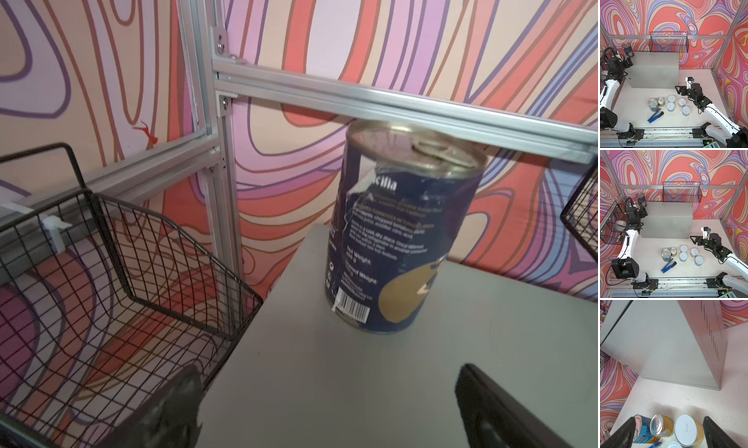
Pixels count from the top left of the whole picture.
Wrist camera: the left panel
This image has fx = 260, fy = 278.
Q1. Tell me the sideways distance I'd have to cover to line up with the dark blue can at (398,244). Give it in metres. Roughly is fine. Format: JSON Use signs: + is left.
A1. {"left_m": -0.04}

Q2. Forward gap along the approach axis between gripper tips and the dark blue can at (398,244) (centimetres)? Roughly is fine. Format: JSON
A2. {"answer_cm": 5}

